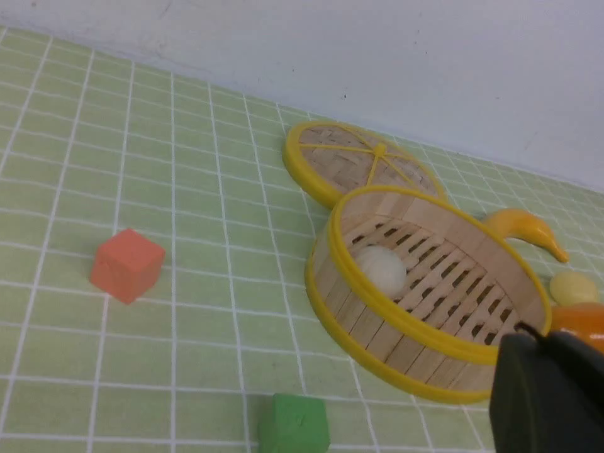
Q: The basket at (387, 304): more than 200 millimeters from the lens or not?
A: yep
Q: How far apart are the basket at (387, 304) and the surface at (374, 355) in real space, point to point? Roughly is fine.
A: Somewhere around 49 millimeters.
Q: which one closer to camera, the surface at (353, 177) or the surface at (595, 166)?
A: Closer: the surface at (353, 177)
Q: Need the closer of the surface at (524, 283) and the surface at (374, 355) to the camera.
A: The closer one is the surface at (374, 355).
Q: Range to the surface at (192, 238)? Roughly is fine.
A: Approximately 516 millimeters.
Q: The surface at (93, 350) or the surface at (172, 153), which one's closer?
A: It looks like the surface at (93, 350) is nearer.
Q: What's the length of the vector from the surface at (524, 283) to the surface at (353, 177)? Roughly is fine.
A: Just about 228 millimeters.
